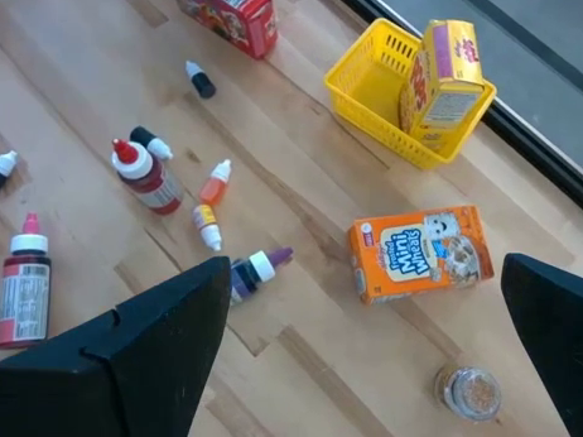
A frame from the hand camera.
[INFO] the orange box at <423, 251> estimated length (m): 0.13
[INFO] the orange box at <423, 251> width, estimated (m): 0.07
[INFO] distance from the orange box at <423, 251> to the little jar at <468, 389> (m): 0.12
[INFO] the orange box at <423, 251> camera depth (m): 0.38
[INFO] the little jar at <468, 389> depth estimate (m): 0.33
